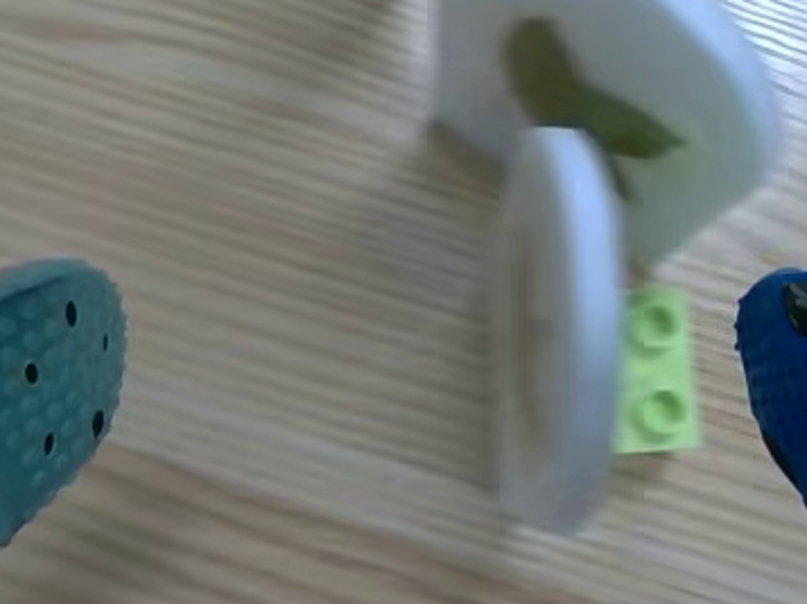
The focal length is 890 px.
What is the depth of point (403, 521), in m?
0.186
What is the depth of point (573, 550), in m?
0.188
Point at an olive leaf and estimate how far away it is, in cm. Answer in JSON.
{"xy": [552, 84], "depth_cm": 14.6}
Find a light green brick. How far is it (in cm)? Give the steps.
Pixel: (658, 376)
Endpoints: (657, 286), (657, 451)
Span in pixels = 451 - 286 = 165 px
True span ≈ 3.3 cm
Distance from the camera = focal length × true span / span in pixels = 890 × 3.3 / 165 = 17.8 cm
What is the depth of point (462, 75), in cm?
16.8
